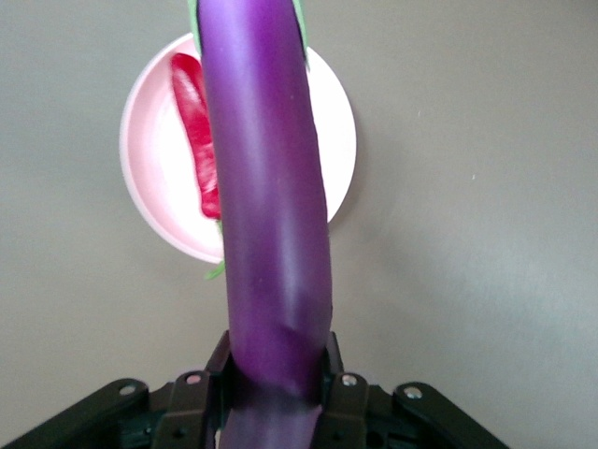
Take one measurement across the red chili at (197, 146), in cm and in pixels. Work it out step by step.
True span ≈ 13.0 cm
Edge pixels: (183, 53), (208, 217)
Apparent span = √((208 - 183)² + (217 - 53)²) = 166 px
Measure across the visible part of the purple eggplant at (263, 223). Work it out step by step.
True span ≈ 3.5 cm
Edge pixels: (223, 226), (326, 220)
Apparent span = √((326 - 223)² + (226 - 220)²) = 103 px
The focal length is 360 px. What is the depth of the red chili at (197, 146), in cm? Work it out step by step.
Depth = focal length × true span / apparent span = 360 × 13.0 / 166 = 28.2 cm
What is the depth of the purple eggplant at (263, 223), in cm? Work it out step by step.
Depth = focal length × true span / apparent span = 360 × 3.5 / 103 = 12.2 cm
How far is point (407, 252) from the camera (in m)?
0.33
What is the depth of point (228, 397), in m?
0.14
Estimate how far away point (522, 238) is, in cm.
31.7
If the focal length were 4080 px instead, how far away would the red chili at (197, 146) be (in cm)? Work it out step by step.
Depth = focal length × true span / apparent span = 4080 × 13.0 / 166 = 319.5 cm
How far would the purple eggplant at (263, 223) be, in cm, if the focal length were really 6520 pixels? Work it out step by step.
Depth = focal length × true span / apparent span = 6520 × 3.5 / 103 = 221.6 cm
